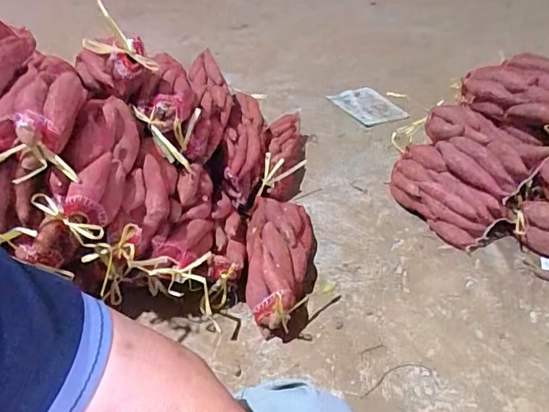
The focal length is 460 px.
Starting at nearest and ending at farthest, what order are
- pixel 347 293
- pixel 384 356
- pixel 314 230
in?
pixel 384 356 < pixel 347 293 < pixel 314 230

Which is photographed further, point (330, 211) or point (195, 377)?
point (330, 211)

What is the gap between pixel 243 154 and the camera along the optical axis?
1.207 m

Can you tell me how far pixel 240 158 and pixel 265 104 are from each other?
0.766m

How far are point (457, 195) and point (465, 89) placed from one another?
0.392 metres

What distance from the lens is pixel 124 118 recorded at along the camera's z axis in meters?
0.958

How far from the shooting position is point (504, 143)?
1.130m

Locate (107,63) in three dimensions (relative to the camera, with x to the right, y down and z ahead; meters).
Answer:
(-0.346, -0.297, 0.982)

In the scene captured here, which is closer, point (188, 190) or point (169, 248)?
point (169, 248)

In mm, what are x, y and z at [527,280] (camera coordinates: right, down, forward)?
(584, 173, 1044)

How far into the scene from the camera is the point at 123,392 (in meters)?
0.250

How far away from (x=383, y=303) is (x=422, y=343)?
125 millimetres

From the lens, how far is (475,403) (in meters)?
0.823

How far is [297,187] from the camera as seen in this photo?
132.8 centimetres

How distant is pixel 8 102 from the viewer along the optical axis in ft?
2.589

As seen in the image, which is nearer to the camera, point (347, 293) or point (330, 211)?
point (347, 293)

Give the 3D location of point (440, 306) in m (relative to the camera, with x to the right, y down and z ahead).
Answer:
(0.364, 0.220, 1.001)

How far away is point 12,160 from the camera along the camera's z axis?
2.583 ft

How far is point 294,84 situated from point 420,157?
935 mm

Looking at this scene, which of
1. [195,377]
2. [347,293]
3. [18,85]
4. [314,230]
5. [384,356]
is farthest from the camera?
[314,230]

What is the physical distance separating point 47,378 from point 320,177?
119.0 centimetres

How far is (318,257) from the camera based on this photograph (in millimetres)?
1142

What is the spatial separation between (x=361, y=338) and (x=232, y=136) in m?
0.631
